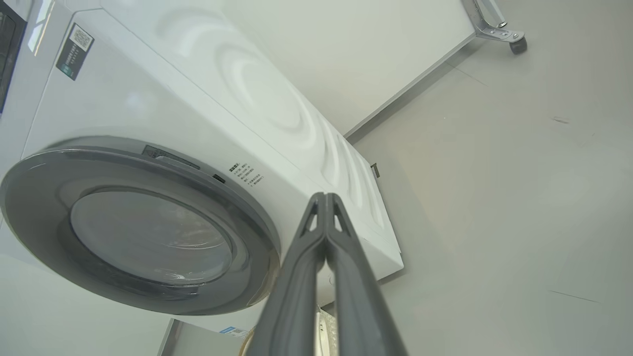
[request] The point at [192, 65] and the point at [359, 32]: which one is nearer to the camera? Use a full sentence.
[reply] Of the point at [192, 65] and the point at [359, 32], the one in front from the camera's view is the point at [192, 65].
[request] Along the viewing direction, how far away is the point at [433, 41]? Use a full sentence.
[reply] The camera sees the point at [433, 41] at a depth of 81 cm.
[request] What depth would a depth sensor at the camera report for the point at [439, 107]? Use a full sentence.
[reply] The point at [439, 107] appears at a camera distance of 82 cm.
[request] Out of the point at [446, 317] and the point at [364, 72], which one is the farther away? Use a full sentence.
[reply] From the camera's viewpoint, the farther of the point at [446, 317] and the point at [364, 72] is the point at [364, 72].
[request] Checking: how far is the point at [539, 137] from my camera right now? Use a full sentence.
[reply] The distance from the camera to the point at [539, 137] is 53 cm.
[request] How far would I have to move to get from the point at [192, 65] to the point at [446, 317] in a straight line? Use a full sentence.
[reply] From the point at [192, 65] to the point at [446, 317] it is 62 cm.
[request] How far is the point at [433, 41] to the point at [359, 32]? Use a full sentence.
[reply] Between the point at [433, 41] and the point at [359, 32], the distance is 26 cm.
